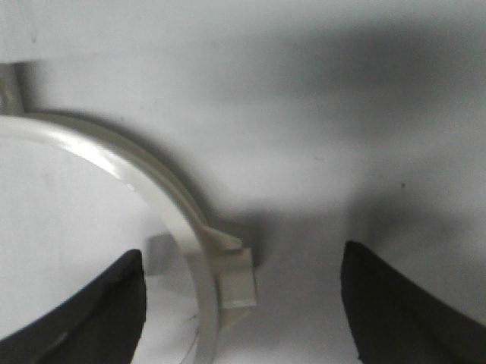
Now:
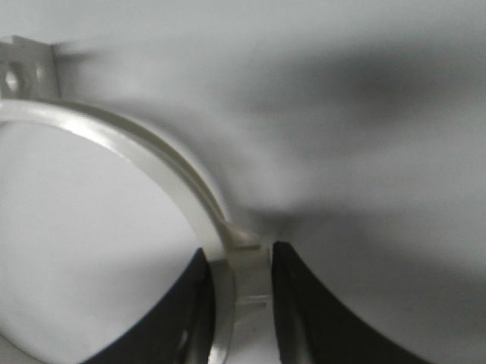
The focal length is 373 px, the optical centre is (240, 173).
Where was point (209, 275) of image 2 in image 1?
on the gripper
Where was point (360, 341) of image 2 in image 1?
on the gripper
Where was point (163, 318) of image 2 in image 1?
on the gripper
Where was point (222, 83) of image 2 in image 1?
out of view
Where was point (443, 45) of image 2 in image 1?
out of view
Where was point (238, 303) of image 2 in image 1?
moved
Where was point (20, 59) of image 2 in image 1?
out of view
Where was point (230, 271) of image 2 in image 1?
moved
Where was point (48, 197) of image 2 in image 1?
out of view
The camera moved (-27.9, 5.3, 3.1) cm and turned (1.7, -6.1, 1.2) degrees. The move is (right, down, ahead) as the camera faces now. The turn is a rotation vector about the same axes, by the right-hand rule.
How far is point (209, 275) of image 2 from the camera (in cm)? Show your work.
In image 1: it moves with the camera, so can't triangulate
Depth by eye ≈ 9.6 cm
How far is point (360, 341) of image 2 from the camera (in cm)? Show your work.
In image 1: it moves with the camera, so can't triangulate
Depth by eye ≈ 6.6 cm
